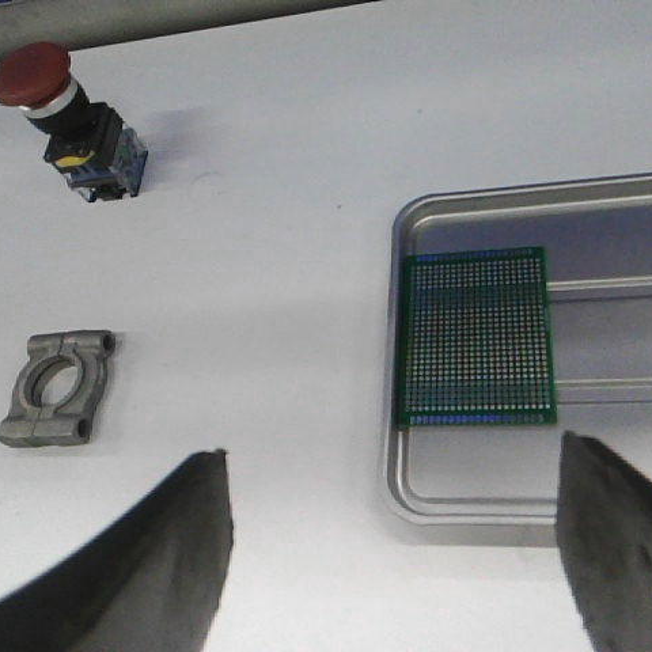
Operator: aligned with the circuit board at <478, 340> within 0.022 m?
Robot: no
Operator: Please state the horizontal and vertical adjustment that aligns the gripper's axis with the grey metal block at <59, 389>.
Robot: 15 cm left / 7 cm down
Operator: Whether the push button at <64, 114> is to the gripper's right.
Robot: no
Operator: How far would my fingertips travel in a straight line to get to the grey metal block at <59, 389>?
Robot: 24 cm
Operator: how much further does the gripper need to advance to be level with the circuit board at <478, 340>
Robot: 15 cm
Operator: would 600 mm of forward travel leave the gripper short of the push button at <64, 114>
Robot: no
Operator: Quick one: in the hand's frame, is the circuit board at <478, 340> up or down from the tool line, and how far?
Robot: 4 cm down
